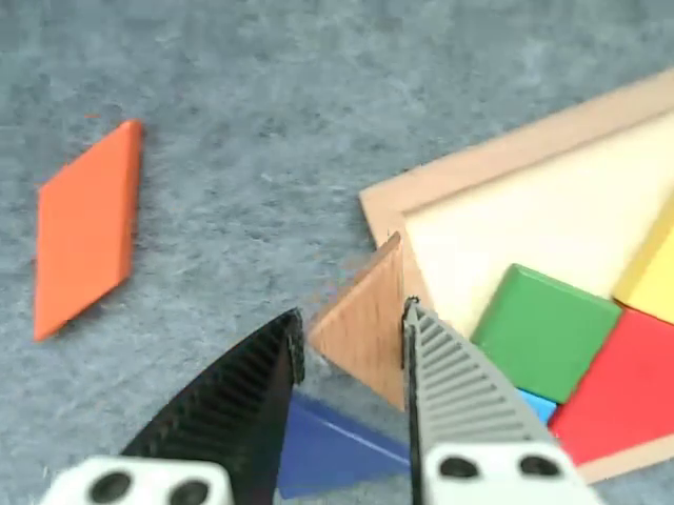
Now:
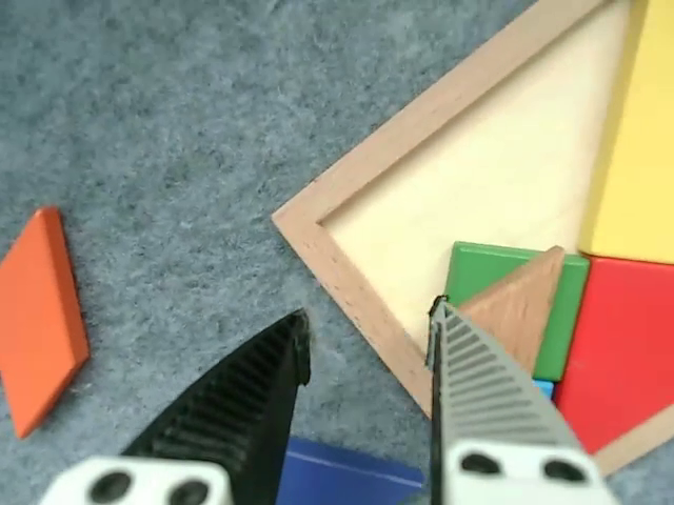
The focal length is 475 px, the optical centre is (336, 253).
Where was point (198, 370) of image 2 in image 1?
[236, 317]
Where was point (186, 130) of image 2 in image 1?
[297, 87]
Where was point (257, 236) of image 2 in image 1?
[333, 206]
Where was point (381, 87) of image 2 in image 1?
[495, 104]
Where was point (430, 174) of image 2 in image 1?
[512, 197]
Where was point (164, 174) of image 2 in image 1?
[262, 122]
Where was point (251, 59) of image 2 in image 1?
[384, 39]
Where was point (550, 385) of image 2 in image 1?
[552, 405]
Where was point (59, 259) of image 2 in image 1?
[132, 175]
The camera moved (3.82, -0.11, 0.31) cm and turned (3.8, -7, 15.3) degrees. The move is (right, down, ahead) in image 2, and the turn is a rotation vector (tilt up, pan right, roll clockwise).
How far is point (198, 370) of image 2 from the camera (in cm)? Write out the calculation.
In image 1: (236, 317)
Lens distortion: small
With the camera's turn undone = (236, 317) rotated by (-3.8, 7, -15.3) degrees = (318, 364)
Shift in x = 318 − 198 = 120 px
Pixels from centre = 318 − 336 = -18 px
Depth = (focal length × move right − pixels from centre × move ahead) ÷ shift = (475 × 3.82 − (-18) × 0.31) ÷ 120 = (1814.5 − (-5.58)) ÷ 120 = 1820.08 ÷ 120 = 15.2 cm
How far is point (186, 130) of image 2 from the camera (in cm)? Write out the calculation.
In image 1: (297, 87)
Lens distortion: small
With the camera's turn undone = (297, 87) rotated by (-3.8, 7, -15.3) degrees = (318, 130)
Shift in x = 318 − 186 = 132 px
Pixels from centre = 318 − 336 = -18 px
Depth = (focal length × move right − pixels from centre × move ahead) ÷ shift = (475 × 3.82 − (-18) × 0.31) ÷ 132 = (1814.5 − (-5.58)) ÷ 132 = 1820.08 ÷ 132 = 13.8 cm
